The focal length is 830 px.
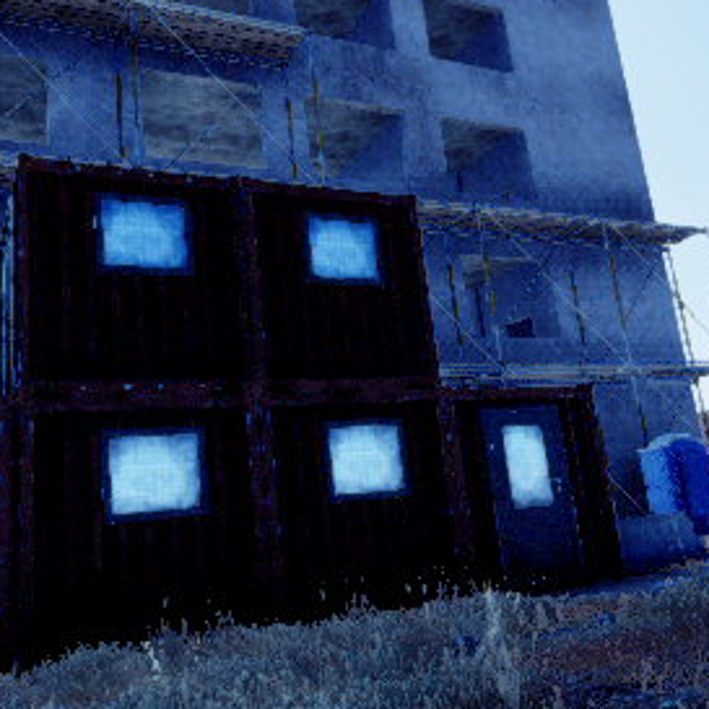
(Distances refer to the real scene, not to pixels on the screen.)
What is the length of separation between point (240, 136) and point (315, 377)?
15190 millimetres

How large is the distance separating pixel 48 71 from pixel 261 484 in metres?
12.7

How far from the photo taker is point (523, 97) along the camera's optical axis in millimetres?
23852

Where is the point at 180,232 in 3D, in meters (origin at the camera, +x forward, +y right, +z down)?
(9.49, -1.98, -1.43)

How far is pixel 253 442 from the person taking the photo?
9176 millimetres

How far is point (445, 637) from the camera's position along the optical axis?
5.72 meters

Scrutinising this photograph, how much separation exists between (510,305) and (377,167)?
224 inches

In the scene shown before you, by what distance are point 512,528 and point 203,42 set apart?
13.8 m

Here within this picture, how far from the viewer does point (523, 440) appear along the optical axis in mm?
10912

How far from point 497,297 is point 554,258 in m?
2.97

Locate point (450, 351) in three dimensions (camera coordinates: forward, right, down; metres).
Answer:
(20.52, 2.40, -0.14)

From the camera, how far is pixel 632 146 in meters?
25.5

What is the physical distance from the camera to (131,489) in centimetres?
856

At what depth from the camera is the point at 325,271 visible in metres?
10.2

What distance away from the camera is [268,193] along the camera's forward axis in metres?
10.1

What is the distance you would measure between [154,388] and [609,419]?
53.0 feet

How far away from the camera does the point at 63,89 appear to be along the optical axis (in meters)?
17.7

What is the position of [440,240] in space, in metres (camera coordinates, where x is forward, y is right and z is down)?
(21.23, 2.23, -3.02)
